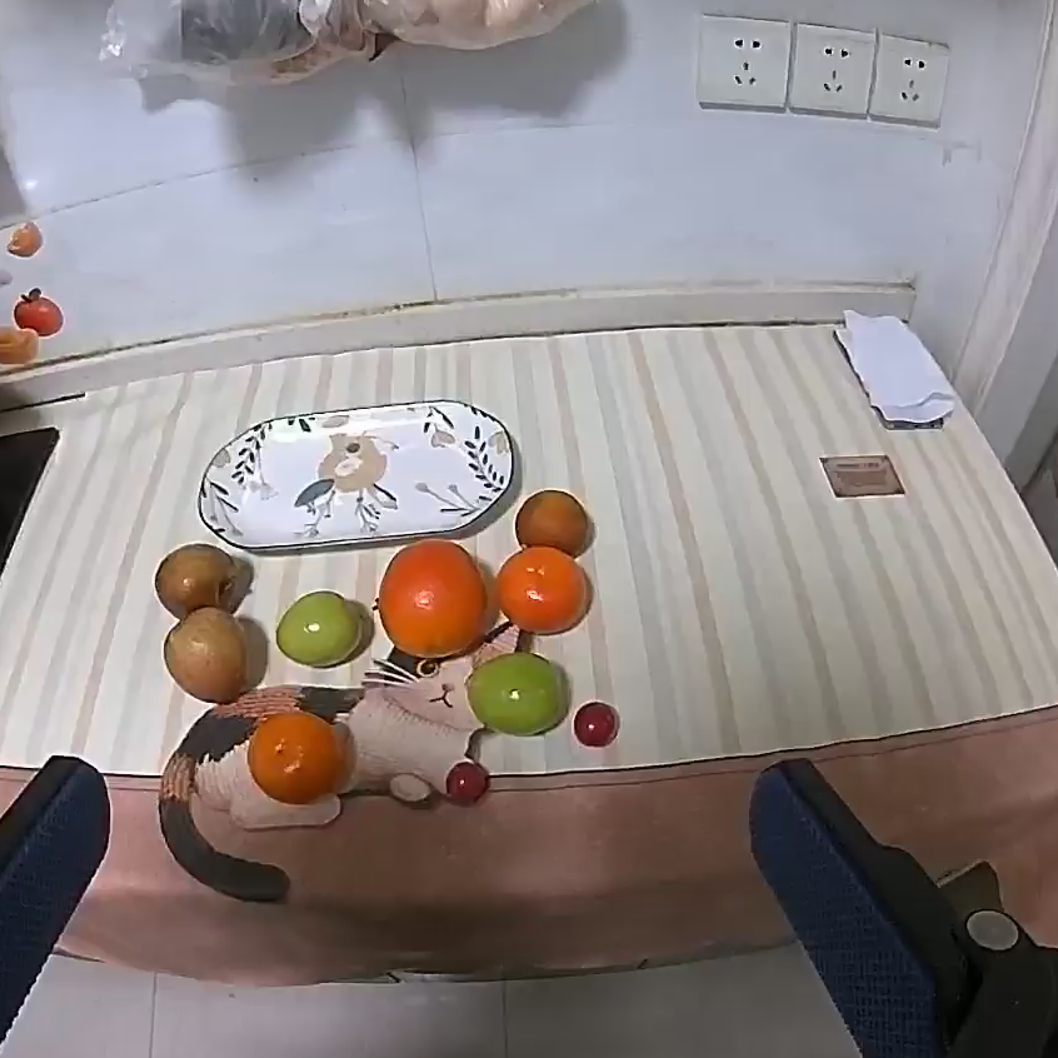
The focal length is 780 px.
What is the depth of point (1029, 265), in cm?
54.1
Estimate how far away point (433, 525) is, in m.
0.625
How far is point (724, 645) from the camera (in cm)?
53.5
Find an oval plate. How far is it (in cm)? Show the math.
Location: (478, 469)
Edges: (196, 495), (520, 462)
Size in the image = sqrt((520 - 196)**2 + (495 - 462)**2) = 326 px
Real size ~ 28.1 cm
Distance from the camera = focal length * real size / size in the image = 780 * 28.1 / 326 = 67.2 cm
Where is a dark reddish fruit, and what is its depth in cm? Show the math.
Location: (552, 520)
Edges: (517, 515), (593, 528)
Size in the image = sqrt((593 - 517)**2 + (528 - 515)**2) = 77 px
Real size ~ 5.9 cm
Distance from the camera = focal length * real size / size in the image = 780 * 5.9 / 77 = 59.8 cm
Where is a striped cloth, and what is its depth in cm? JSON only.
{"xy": [748, 544], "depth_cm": 58.7}
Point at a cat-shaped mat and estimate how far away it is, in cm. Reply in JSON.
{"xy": [397, 723], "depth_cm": 52.8}
